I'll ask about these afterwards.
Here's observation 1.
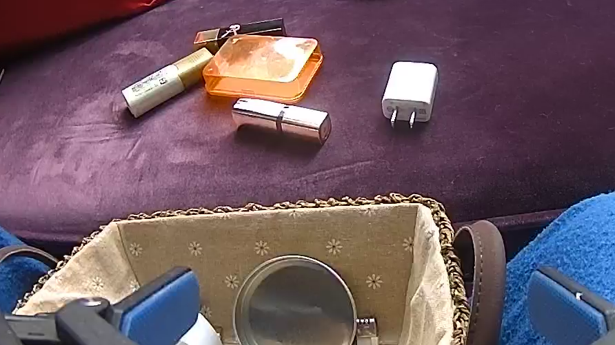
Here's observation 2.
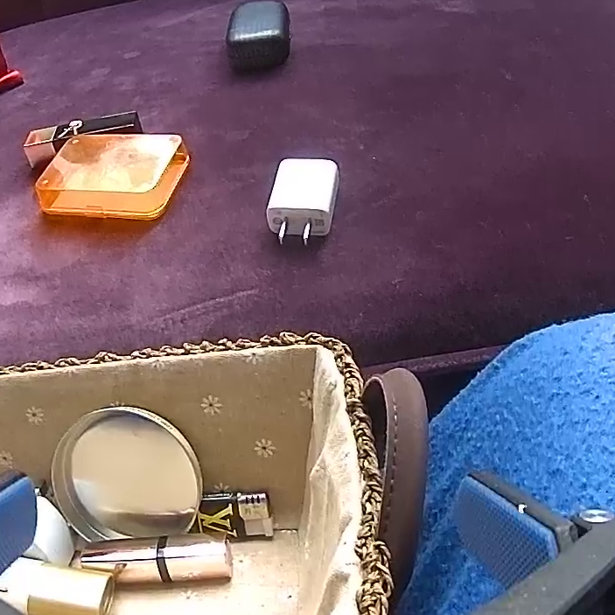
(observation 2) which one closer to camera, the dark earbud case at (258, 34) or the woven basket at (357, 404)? The woven basket.
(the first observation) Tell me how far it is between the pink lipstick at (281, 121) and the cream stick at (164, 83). About 0.119 metres.
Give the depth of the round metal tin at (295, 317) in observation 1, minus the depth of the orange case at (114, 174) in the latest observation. -0.064 metres.
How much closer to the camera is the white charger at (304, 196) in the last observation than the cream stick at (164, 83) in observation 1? 0.057 metres.
